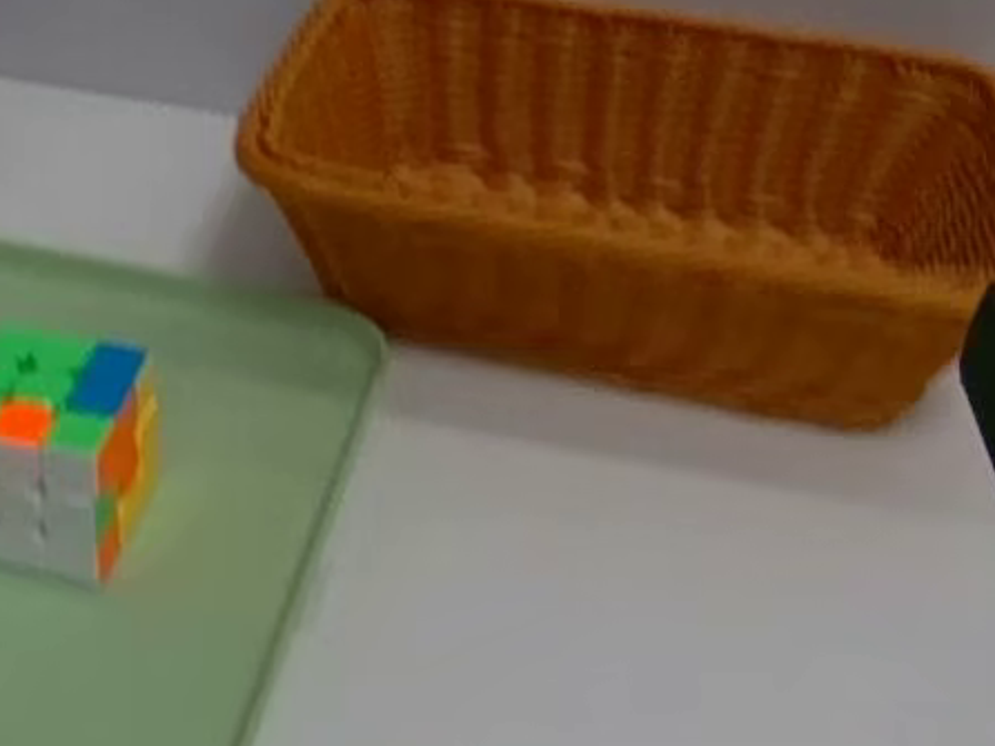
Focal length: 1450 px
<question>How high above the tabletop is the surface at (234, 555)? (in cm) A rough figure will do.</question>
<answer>It's 0 cm up.</answer>
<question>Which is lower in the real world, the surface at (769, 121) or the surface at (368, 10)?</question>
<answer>The surface at (769, 121) is lower.</answer>
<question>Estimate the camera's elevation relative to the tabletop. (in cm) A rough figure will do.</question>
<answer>The camera is at 34 cm.</answer>
